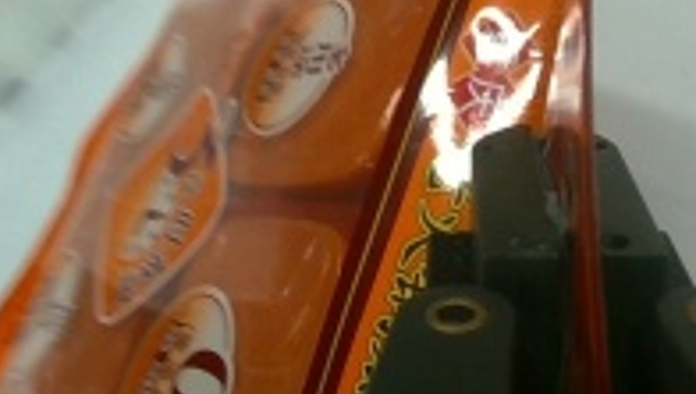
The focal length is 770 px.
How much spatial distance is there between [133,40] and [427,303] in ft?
0.818

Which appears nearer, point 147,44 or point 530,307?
point 530,307

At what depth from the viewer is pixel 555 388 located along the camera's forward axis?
0.079 meters

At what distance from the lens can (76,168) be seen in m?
0.283

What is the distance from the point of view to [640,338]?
73 millimetres

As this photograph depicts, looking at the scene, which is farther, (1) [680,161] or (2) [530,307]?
(1) [680,161]

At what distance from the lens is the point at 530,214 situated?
0.285ft

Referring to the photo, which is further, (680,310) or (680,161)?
(680,161)

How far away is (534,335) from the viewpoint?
7.9 centimetres

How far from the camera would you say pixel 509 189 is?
0.093 m

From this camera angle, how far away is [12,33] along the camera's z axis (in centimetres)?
29.5

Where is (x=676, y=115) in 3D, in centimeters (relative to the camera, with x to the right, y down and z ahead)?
(9.1, -2.2, 20.3)

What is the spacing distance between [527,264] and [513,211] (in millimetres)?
11

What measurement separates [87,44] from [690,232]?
230mm

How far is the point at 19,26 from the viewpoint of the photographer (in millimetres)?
296

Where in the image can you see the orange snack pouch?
[253,236]

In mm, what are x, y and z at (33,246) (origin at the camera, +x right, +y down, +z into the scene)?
(-102, 16, 276)
